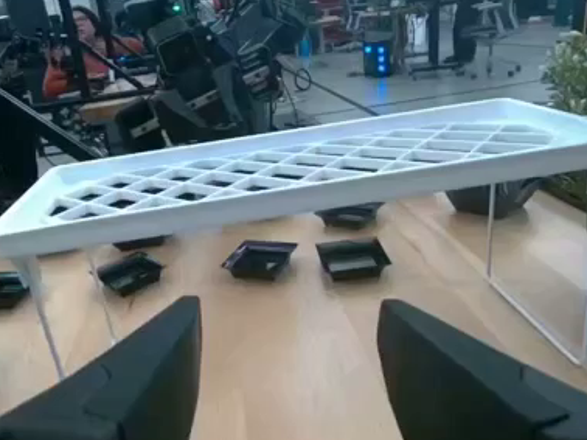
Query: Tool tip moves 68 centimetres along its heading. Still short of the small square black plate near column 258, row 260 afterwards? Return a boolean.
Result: False
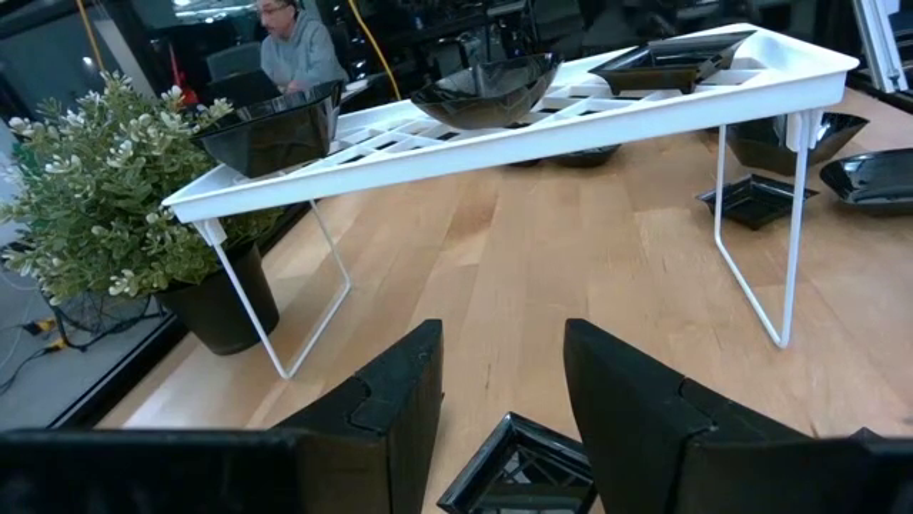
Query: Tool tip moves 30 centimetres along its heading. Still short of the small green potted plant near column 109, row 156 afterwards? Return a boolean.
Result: False
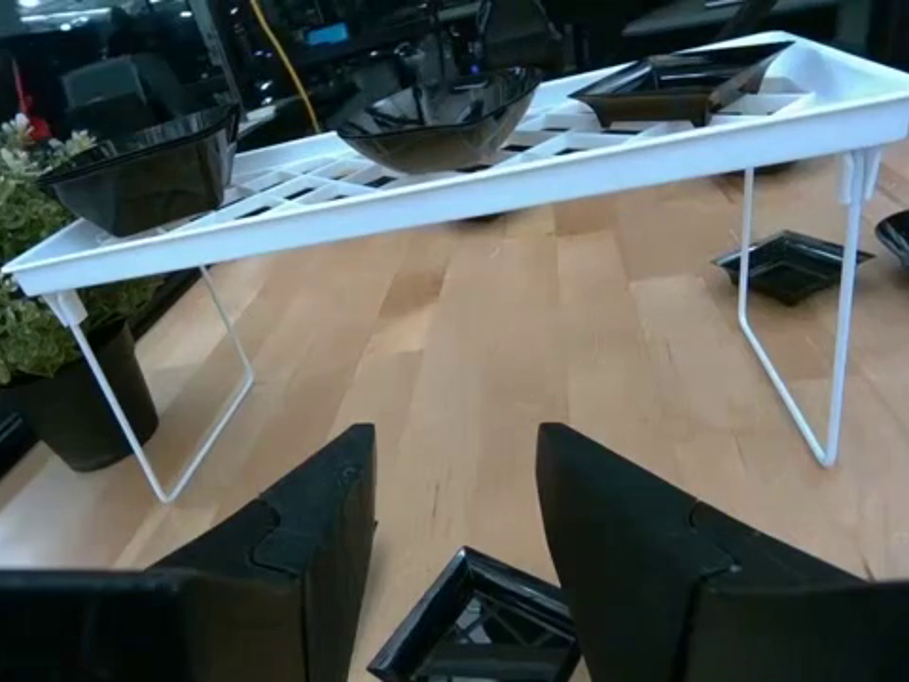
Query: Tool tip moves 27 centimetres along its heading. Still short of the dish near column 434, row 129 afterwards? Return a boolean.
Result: False
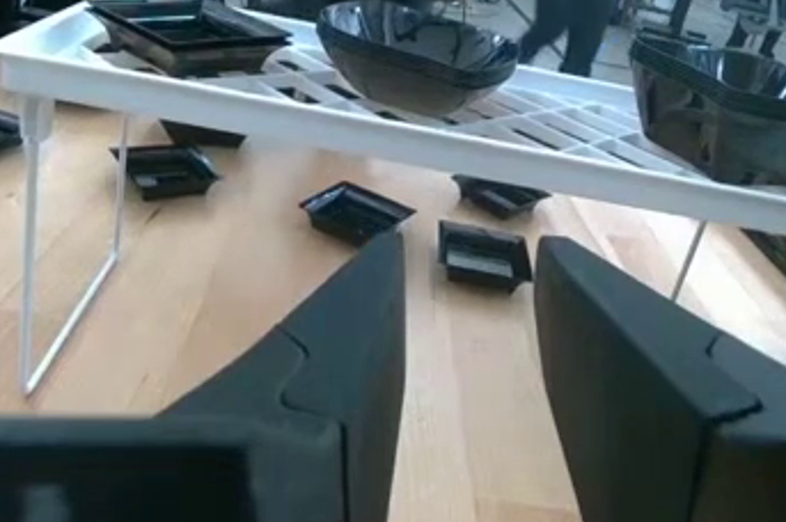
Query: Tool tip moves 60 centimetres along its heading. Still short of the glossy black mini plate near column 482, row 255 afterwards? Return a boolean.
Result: False
